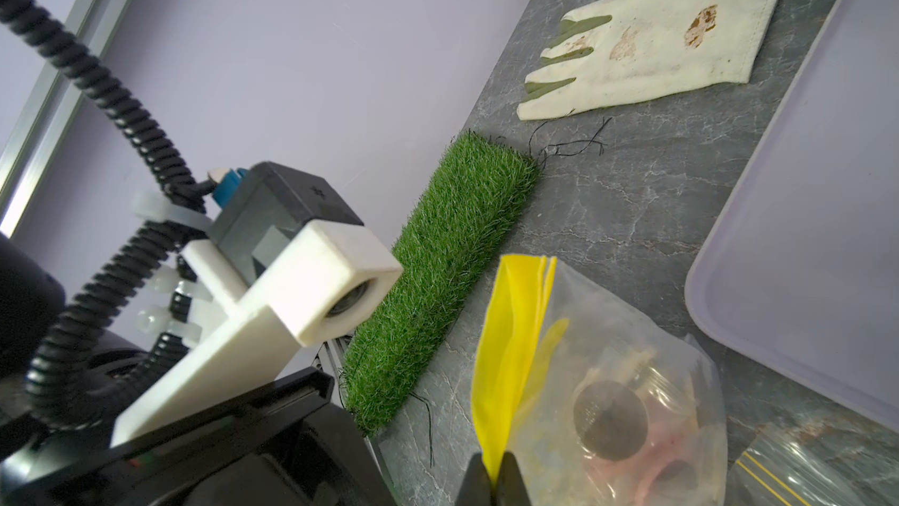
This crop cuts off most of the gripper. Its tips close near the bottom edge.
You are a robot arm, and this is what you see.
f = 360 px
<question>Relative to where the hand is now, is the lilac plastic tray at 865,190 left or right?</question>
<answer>The lilac plastic tray at 865,190? right.</answer>
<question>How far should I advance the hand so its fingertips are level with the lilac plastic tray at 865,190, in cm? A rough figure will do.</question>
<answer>The lilac plastic tray at 865,190: 14 centimetres.</answer>
